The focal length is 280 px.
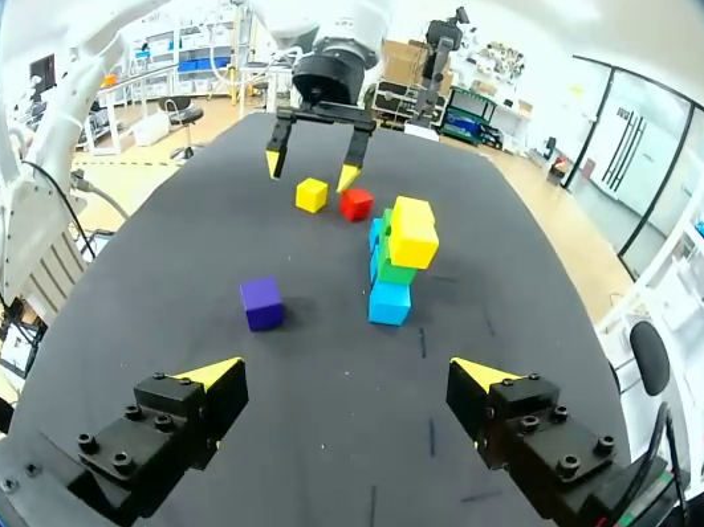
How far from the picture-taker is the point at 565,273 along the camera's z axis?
366 mm

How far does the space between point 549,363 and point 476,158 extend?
599mm

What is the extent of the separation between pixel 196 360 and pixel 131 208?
1.908 m

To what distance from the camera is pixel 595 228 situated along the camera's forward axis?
2.558m

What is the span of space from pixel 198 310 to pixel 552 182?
4.547 metres

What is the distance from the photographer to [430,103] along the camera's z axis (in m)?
2.220

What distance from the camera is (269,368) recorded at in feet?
0.660

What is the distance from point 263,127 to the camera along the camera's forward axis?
1.836 feet

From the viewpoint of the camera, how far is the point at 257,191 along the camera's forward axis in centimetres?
37.2

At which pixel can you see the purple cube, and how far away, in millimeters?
(263, 301), 211 millimeters

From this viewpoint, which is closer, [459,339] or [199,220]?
[459,339]

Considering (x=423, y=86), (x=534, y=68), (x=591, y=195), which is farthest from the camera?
(x=591, y=195)

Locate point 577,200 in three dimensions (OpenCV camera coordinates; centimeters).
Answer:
(330.6, -93.8, 306.4)

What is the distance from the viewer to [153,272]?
0.241 m

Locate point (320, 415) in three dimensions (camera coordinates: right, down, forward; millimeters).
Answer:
(-24, 110, 182)

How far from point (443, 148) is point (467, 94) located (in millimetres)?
3529

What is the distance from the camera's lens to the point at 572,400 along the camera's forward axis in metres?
0.204

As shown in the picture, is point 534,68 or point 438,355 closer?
point 438,355
